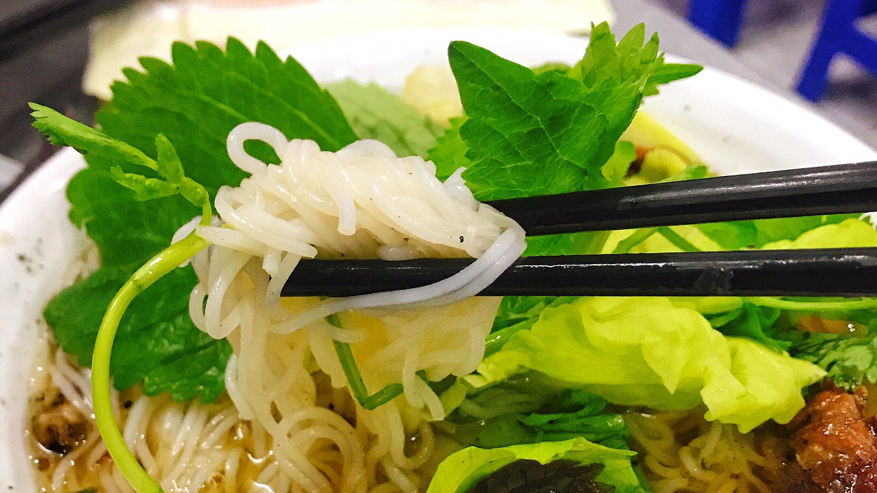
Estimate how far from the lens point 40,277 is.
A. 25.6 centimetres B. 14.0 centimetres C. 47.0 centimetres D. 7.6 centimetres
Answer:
A. 25.6 centimetres
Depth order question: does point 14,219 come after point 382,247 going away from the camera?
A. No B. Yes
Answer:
B. Yes
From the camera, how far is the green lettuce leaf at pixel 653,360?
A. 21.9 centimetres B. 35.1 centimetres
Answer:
A. 21.9 centimetres
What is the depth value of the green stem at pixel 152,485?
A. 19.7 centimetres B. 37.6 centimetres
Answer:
A. 19.7 centimetres
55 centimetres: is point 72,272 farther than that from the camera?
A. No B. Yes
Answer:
A. No
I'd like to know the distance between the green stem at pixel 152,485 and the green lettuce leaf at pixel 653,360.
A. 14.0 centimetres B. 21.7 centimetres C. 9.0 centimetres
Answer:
C. 9.0 centimetres
